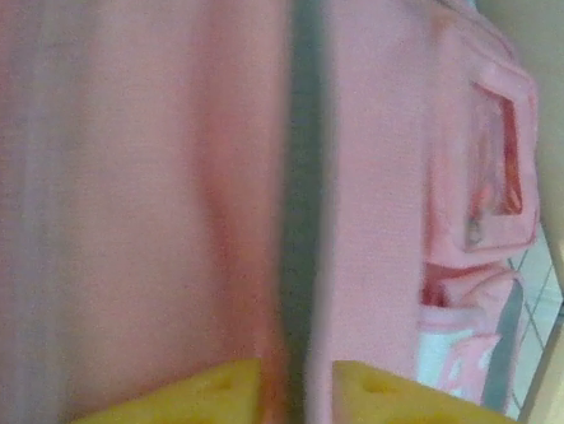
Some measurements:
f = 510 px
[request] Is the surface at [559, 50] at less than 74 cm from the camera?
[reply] Yes
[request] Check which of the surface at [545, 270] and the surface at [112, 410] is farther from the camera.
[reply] The surface at [545, 270]
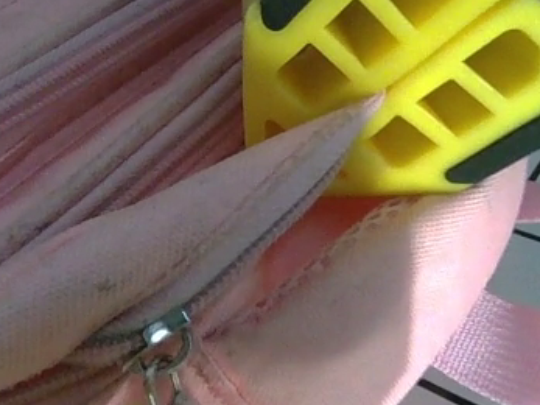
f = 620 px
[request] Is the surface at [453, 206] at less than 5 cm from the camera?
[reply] No
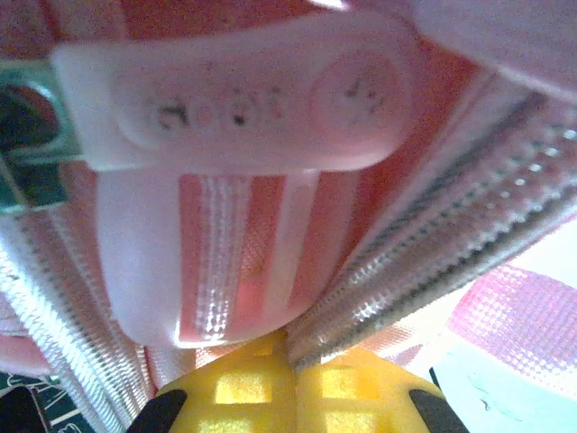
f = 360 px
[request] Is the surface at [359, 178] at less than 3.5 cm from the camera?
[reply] No
